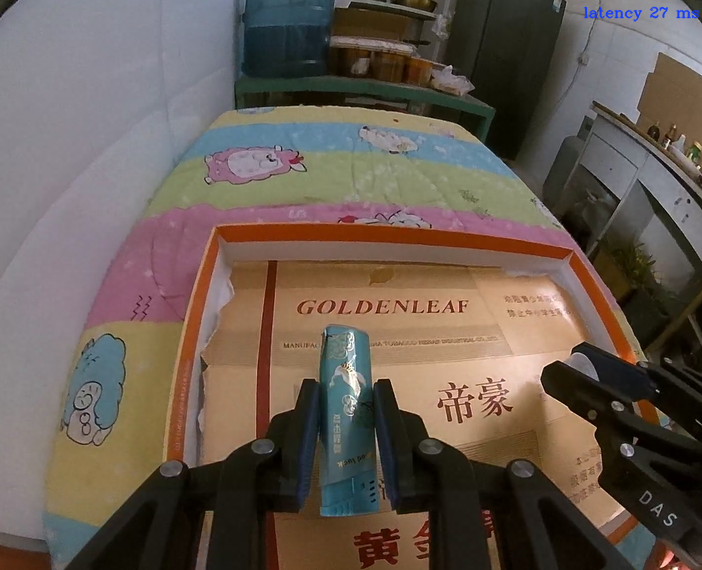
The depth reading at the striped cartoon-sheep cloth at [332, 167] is 0.319 metres.
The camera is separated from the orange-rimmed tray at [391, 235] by 0.201 metres.
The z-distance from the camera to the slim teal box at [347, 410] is 0.108 metres.
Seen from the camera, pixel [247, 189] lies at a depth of 0.272 metres.
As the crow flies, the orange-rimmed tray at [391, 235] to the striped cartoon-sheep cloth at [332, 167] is 0.160 metres.
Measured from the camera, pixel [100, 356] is 0.138 metres away.
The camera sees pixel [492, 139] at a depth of 1.771 metres.
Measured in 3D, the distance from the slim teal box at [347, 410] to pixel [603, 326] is 0.227 metres.
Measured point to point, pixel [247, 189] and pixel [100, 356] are 0.199 metres apart.
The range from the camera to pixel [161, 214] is 0.239 metres.
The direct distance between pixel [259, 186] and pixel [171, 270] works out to 0.127 metres.
